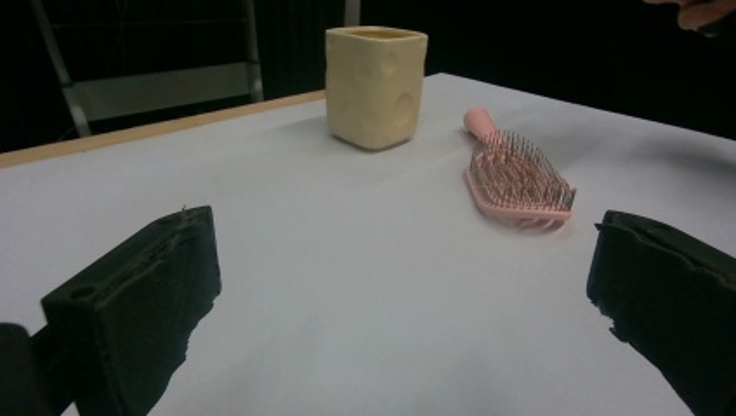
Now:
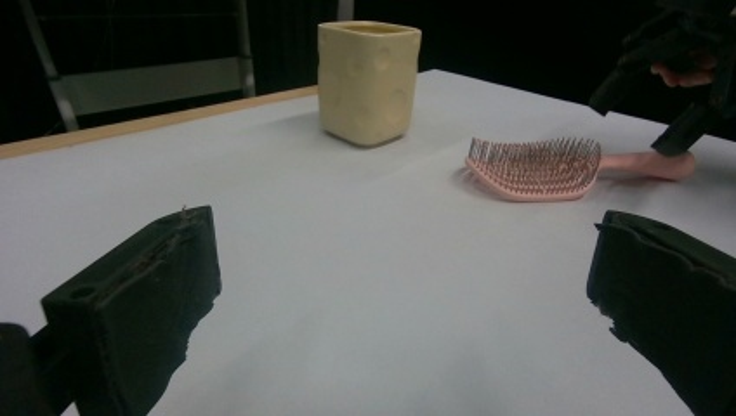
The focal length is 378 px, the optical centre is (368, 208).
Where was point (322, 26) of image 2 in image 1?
[329, 32]
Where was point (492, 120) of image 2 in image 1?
[498, 123]
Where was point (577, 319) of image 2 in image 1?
[584, 322]
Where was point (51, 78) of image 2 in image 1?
[64, 85]
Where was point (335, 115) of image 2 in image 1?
[343, 119]
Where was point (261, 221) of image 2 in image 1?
[270, 224]
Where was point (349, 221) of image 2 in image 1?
[357, 223]
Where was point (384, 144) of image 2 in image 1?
[391, 148]
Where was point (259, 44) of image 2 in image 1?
[267, 49]
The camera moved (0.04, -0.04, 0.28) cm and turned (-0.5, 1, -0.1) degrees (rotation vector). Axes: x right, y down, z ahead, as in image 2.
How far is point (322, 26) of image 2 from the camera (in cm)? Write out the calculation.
Same point in image 1: (329, 32)
Lens distortion: small
Corrected for the turn = (329, 32) rotated by (0.5, -1, 0.1) degrees = (322, 28)
Shift in y = 28 - 26 = 2 px, too small to triangulate
Depth ≈ 35.9 cm
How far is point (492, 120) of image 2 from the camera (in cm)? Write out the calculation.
Same point in image 1: (498, 123)
Lens distortion: small
Corrected for the turn = (498, 123) rotated by (0.5, -1, 0.1) degrees = (491, 120)
Shift in x = 491 - 492 = -1 px, too small to triangulate
Depth ≈ 49.2 cm
